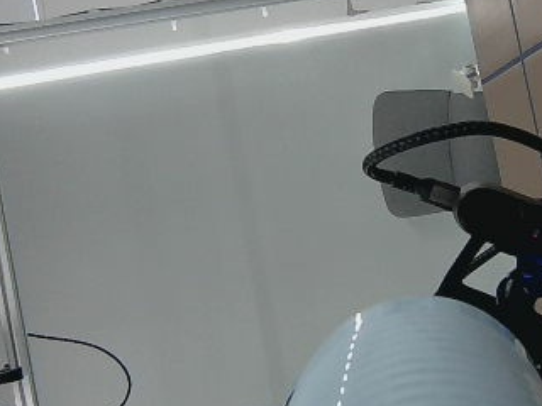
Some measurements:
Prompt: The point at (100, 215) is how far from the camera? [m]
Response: 2.305 m

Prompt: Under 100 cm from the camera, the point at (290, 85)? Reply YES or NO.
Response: NO

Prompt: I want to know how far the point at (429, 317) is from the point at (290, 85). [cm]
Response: 211.8 cm

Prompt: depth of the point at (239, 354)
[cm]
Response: 231.8 cm

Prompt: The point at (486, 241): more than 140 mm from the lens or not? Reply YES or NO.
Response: YES

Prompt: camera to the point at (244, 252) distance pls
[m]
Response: 2.299 m

